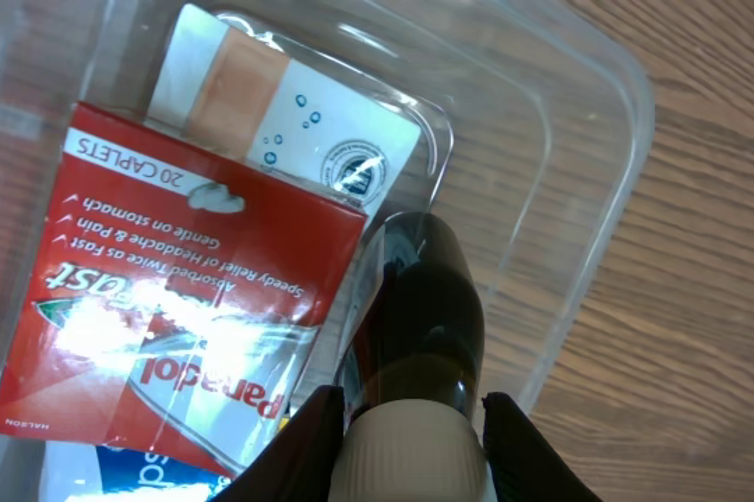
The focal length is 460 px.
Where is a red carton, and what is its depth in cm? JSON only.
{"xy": [193, 257], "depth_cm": 11.2}
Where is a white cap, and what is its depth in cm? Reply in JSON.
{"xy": [411, 458], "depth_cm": 7.1}
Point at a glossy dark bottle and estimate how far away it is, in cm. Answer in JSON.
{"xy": [414, 354], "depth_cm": 9.3}
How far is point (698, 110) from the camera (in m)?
0.232
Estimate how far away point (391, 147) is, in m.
0.147
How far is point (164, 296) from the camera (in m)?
0.113
